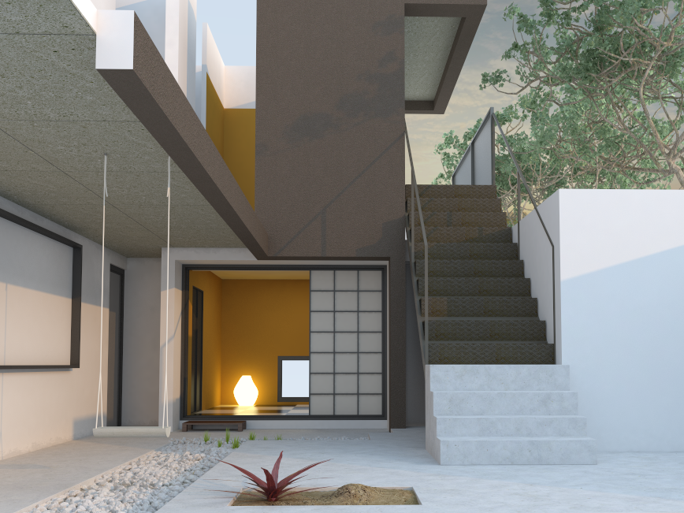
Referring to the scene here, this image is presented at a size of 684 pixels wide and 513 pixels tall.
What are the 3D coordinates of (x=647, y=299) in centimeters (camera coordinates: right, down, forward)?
(262, 37, 587)

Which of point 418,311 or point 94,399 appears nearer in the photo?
point 418,311

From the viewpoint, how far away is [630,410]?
572 centimetres

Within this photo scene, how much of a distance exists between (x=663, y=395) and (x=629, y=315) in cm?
74

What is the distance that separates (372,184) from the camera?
822 centimetres

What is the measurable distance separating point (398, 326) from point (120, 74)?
5.35 meters

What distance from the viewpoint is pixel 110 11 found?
3.10 m

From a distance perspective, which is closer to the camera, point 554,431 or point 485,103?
point 554,431

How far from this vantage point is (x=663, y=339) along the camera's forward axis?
581cm

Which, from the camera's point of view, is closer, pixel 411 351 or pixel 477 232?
pixel 477 232

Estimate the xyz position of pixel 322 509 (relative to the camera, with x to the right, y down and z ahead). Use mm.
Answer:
(-99, 1280, 3430)

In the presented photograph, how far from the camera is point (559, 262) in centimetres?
593

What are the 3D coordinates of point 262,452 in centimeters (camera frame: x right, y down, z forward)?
(-67, 163, 569)

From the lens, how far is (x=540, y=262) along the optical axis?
651 centimetres

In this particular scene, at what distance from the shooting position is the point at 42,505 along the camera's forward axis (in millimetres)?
4012

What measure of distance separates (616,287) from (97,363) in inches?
224

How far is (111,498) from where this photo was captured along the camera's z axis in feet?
13.4

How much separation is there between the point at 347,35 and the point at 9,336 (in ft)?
16.6

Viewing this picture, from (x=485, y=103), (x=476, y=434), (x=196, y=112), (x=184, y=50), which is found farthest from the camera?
(x=485, y=103)

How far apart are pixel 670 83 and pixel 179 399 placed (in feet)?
24.4

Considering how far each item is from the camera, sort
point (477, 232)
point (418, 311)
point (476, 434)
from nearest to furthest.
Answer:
point (476, 434) → point (418, 311) → point (477, 232)

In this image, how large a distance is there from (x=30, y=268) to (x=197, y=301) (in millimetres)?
3414

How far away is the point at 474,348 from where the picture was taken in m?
5.99
